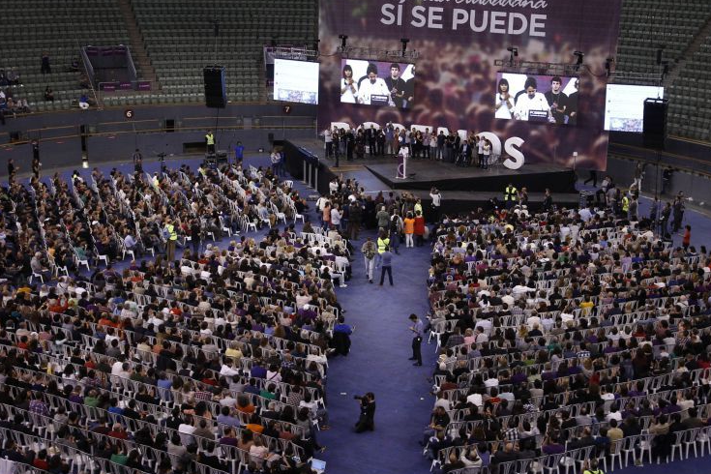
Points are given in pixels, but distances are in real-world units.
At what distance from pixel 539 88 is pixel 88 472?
79.1 feet

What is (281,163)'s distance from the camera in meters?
39.9

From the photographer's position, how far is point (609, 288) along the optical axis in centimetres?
2410

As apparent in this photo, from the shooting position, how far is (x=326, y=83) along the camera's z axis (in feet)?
127

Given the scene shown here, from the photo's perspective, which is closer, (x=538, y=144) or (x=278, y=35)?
(x=538, y=144)

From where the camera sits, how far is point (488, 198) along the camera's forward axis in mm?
34229

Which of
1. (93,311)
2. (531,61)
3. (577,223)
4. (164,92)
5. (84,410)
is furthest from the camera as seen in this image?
(164,92)

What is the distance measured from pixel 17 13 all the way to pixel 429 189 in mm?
21506

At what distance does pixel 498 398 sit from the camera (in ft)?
62.0

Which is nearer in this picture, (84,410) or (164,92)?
(84,410)

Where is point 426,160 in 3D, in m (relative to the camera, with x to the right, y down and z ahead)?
(2.78, -3.02, 38.23)

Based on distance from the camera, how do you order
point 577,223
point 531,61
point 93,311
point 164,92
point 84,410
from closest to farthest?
point 84,410 → point 93,311 → point 577,223 → point 531,61 → point 164,92

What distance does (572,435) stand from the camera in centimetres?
1818

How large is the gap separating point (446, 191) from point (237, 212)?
7722 mm

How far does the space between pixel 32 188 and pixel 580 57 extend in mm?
19893

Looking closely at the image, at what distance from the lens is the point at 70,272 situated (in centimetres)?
2849

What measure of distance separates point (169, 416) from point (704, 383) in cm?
1060

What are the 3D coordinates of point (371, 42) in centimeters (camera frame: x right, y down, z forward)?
(64, -759, 3779)

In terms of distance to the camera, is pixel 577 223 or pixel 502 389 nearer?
pixel 502 389

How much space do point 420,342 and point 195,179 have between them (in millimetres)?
14059

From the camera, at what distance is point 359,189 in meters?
33.2

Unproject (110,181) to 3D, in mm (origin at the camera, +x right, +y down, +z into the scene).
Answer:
(-8419, -1921, 33903)

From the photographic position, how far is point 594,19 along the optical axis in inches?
1375
